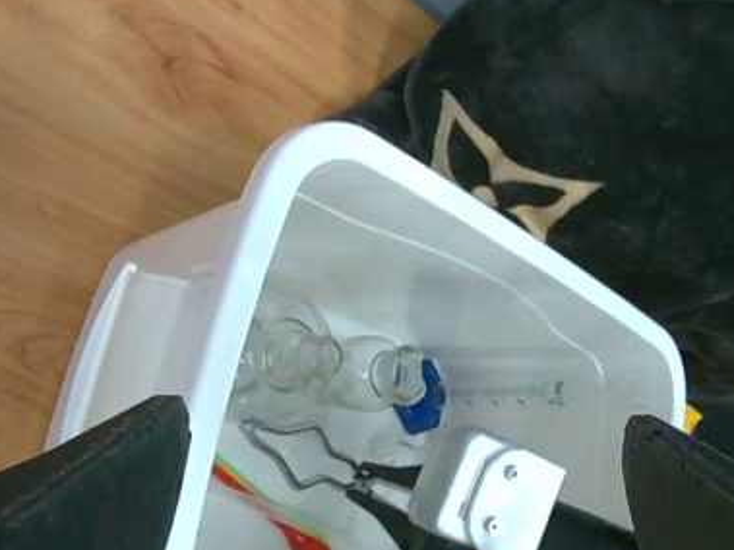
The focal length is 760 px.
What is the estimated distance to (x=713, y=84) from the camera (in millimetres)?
413

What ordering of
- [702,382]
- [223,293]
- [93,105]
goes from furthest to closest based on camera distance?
[702,382] → [93,105] → [223,293]

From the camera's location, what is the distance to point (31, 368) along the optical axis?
37.8 cm

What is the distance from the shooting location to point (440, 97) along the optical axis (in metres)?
0.52

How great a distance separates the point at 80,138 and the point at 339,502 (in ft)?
0.90

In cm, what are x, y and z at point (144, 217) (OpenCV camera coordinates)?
(-12.2, -3.1, 42.5)

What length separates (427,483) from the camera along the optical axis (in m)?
0.28

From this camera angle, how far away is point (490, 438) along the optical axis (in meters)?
0.27

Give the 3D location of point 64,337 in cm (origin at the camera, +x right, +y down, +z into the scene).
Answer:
(-15.3, 3.2, 39.0)

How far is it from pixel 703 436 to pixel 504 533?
9.1cm

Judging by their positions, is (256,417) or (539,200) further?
(539,200)

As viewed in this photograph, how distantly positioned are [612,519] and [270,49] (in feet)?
1.20

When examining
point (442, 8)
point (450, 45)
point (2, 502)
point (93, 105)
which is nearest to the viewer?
point (2, 502)

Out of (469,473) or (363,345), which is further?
(363,345)

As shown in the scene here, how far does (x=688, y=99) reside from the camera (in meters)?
0.42

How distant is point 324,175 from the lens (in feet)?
0.97

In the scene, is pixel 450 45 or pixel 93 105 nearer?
pixel 93 105

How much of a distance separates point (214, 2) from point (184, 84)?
2.22 inches

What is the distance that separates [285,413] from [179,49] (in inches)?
8.84

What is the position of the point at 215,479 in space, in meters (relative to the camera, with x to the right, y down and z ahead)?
(-0.088, 0.119, 0.438)

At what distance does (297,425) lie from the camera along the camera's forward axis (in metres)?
0.48

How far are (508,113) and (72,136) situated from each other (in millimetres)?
260

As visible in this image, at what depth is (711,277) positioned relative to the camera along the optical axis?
49.6 centimetres
